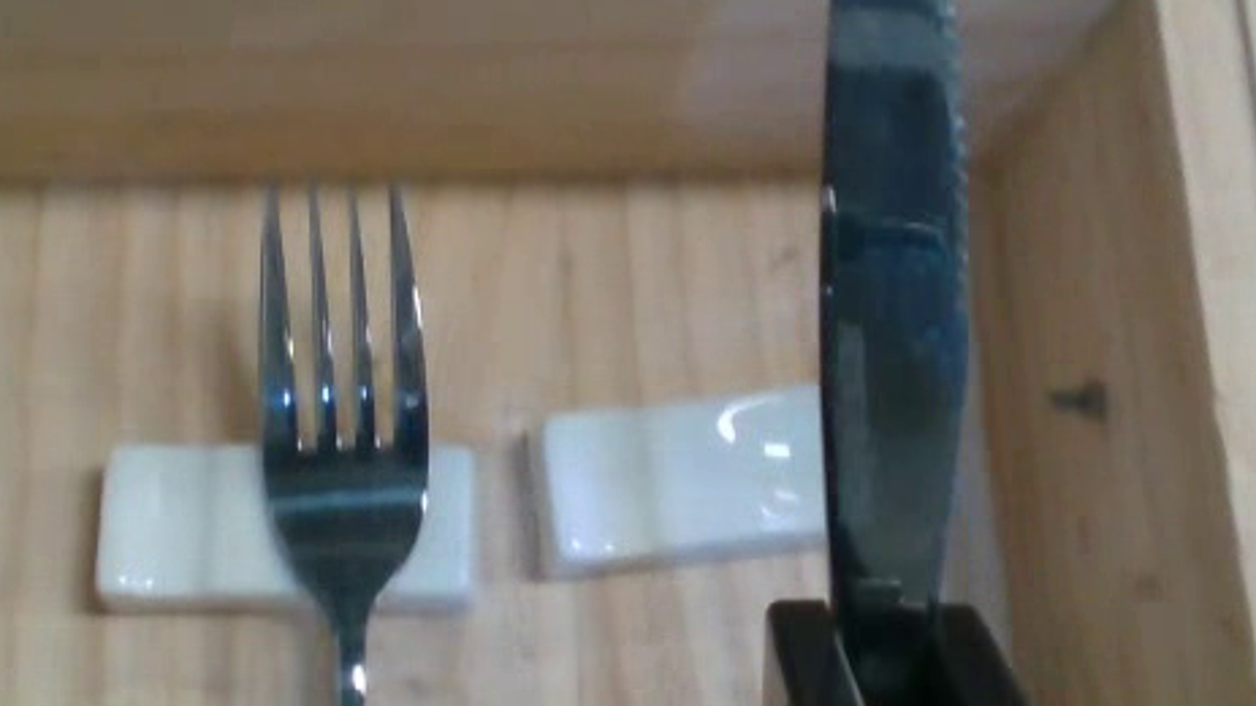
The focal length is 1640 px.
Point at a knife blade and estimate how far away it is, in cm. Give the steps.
Position in the image: (896, 267)
Edge pixels: (823, 192), (964, 192)
Apparent size = 964 - 823 = 141 px
Actual size ≈ 1.5 cm
Depth = focal length * actual size / apparent size = 1640 * 1.5 / 141 = 17.4 cm
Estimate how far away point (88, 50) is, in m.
0.317
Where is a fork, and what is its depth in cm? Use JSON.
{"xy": [340, 460], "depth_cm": 33.2}
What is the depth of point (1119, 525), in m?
0.314
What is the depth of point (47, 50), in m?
0.318
